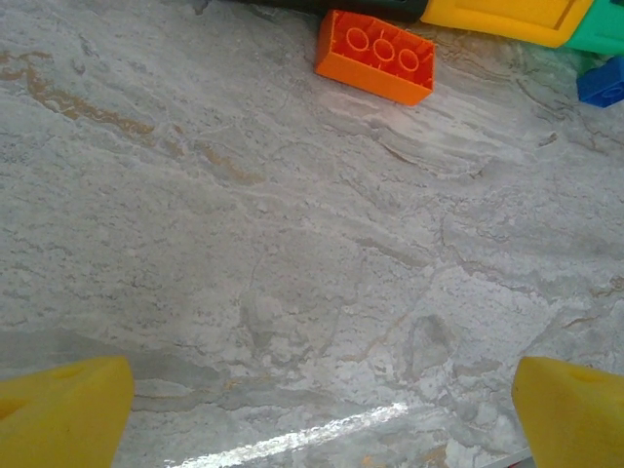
Query: My fingers vs the blue lego at <602, 82>: how far apart, left to right, in centimetres? Roughly is fine. Leave out the unit. Count right as positive.
Result: 21
Query: Looking down the gripper's axis, how far ahead of the tips is the blue lego at <602, 82>, in centimetres? Roughly is fine. Leave out the unit.
Result: 24
Query: Give the lateral move that would center the gripper on the orange-red lego at <375, 69>. Report lengths in centimetres. Roughly is fine. Leave out the unit. Use signs: + is right.
Result: 3
